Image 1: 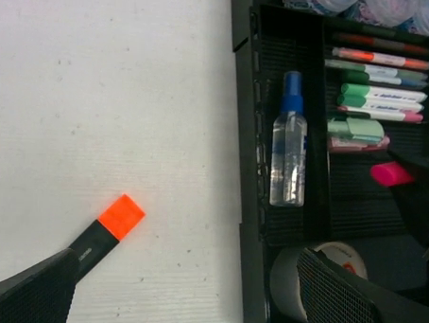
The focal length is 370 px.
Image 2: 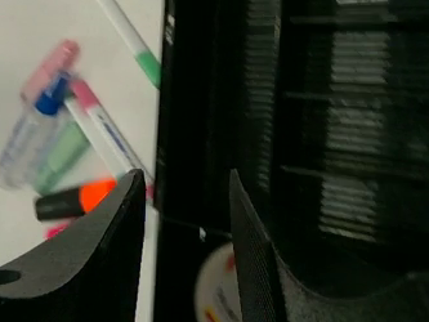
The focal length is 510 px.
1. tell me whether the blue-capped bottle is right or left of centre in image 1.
right
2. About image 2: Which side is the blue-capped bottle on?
left
